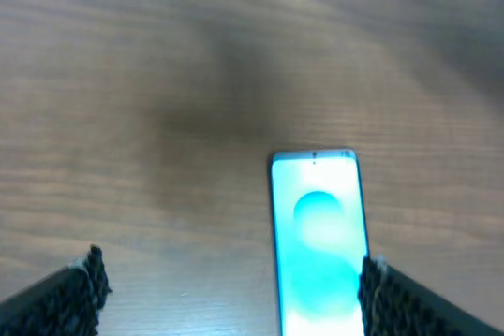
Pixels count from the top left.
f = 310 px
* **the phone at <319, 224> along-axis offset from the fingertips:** 107 mm.
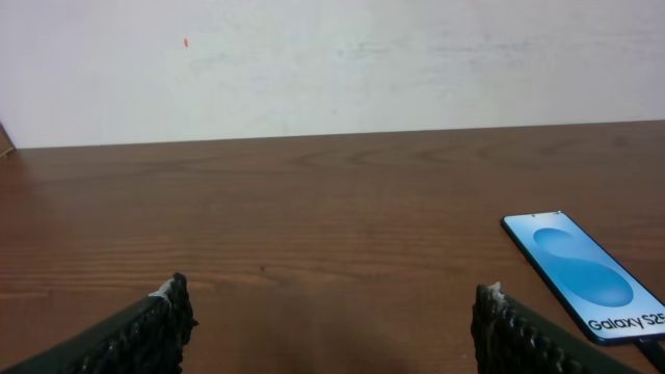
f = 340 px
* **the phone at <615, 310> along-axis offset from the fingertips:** 130 mm.
